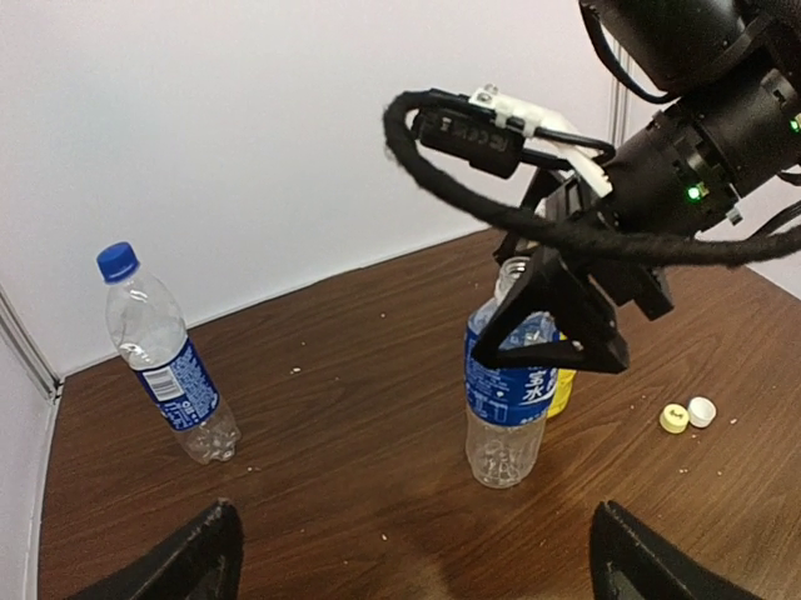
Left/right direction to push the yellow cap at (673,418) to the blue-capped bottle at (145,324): left.
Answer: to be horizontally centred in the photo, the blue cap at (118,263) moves right.
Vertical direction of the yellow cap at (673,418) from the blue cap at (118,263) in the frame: down
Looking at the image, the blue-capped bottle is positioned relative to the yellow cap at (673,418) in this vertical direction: up.
